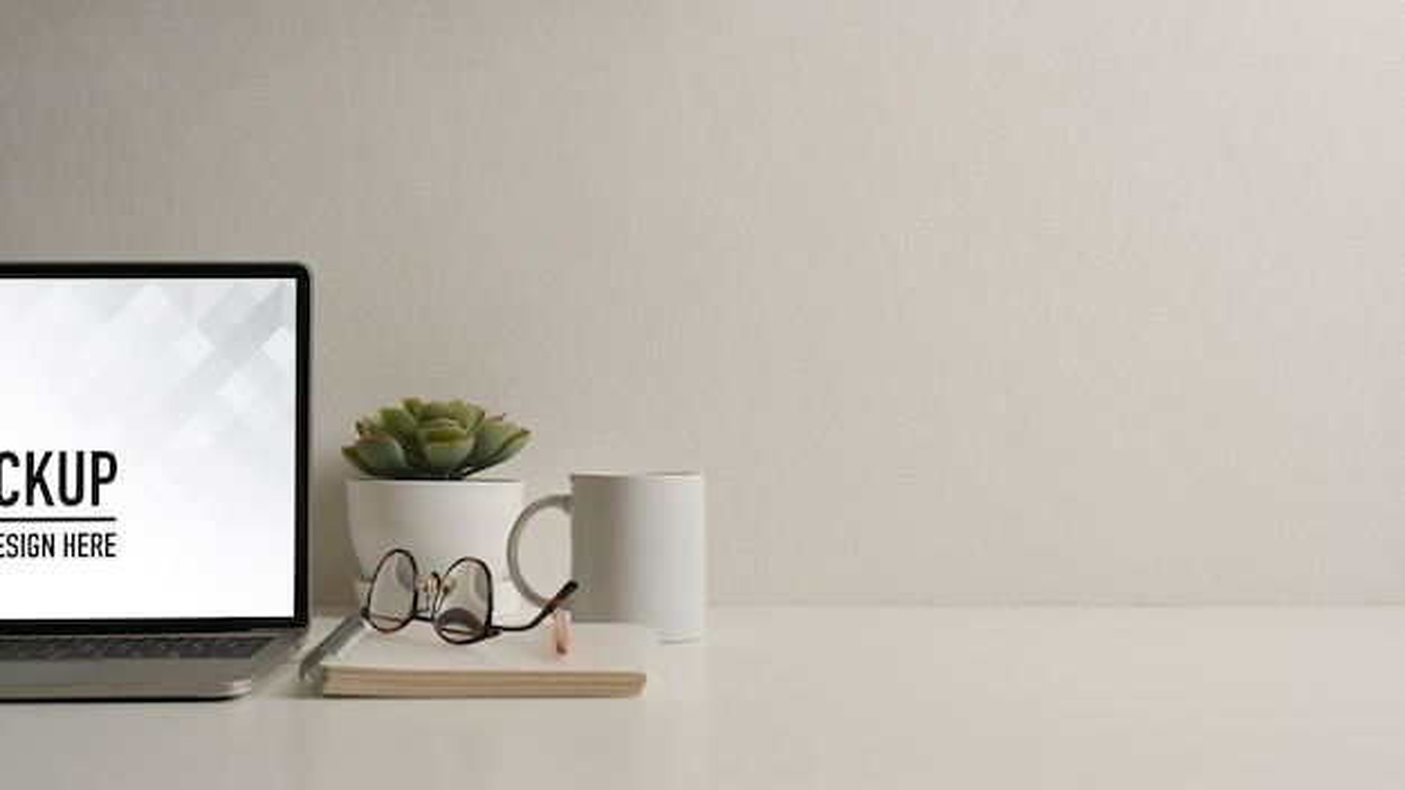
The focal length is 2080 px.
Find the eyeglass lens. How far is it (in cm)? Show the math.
Position in the image: (465, 602)
Opposite edges: (456, 640), (472, 559)
Size in the image = √((472 − 456)² + (640 − 559)²) = 83 px
Actual size ≈ 4.6 cm
Distance from the camera = focal length × actual size / size in the image = 2080 × 4.6 / 83 = 115.3 cm
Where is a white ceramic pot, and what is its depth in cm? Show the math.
Position in the image: (436, 526)
Opposite edges: (349, 512), (506, 535)
Size in the image = √((506 − 349)² + (535 − 512)²) = 159 px
Actual size ≈ 10.1 cm
Distance from the camera = focal length × actual size / size in the image = 2080 × 10.1 / 159 = 132.1 cm
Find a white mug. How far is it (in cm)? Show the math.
Position in the image: (631, 550)
Opposite edges: (533, 503), (705, 586)
Size in the image = √((705 − 533)² + (586 − 503)²) = 191 px
Actual size ≈ 11.7 cm
Distance from the camera = focal length × actual size / size in the image = 2080 × 11.7 / 191 = 127.4 cm
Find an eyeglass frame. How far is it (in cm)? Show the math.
Position in the image: (438, 598)
Opposite edges: (366, 593), (557, 609)
Size in the image = √((557 − 366)² + (609 − 593)²) = 192 px
Actual size ≈ 10.9 cm
Distance from the camera = focal length × actual size / size in the image = 2080 × 10.9 / 192 = 118.1 cm
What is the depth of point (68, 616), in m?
1.212
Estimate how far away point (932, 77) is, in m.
1.455
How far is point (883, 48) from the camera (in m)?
1.455
